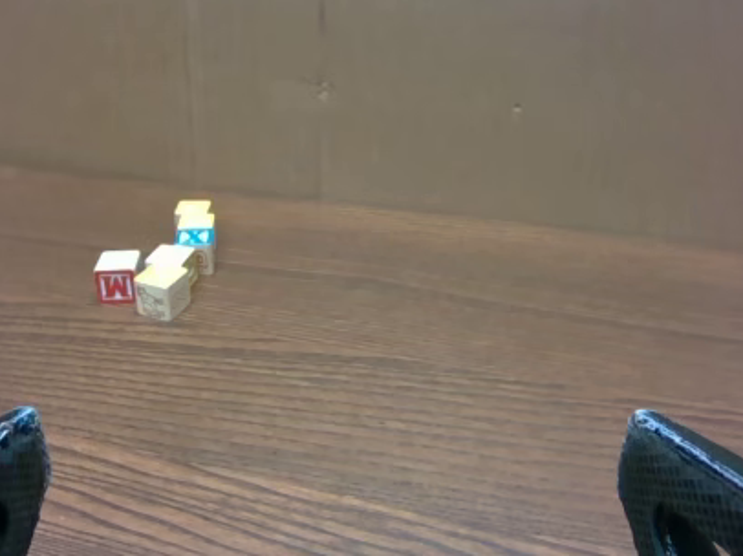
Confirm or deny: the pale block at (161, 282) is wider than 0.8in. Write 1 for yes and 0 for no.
1
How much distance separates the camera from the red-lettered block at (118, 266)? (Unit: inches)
17.9
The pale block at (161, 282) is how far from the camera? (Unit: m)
0.434
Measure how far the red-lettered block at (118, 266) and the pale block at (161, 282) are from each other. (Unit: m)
0.045
